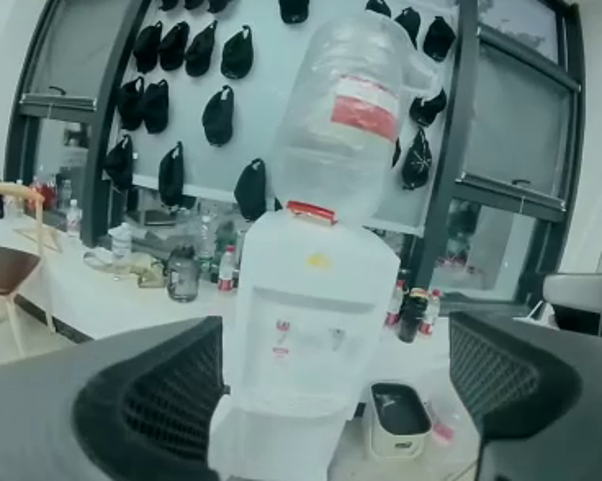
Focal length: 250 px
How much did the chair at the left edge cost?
Can't tell from the photo
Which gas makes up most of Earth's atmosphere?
Nitrogen makes up most of Earth's atmosphere.
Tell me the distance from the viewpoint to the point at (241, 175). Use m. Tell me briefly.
1.023 m.
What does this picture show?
A robot gripper's view of a room where a white dispenser stands in front of a counter with various bottles, with dark caps hanging on the wall between the windows.
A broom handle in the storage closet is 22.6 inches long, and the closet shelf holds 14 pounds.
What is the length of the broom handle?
The broom handle is 22.6 inches long.
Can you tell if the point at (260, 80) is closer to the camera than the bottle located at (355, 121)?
nope
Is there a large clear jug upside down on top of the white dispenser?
Yes, there is
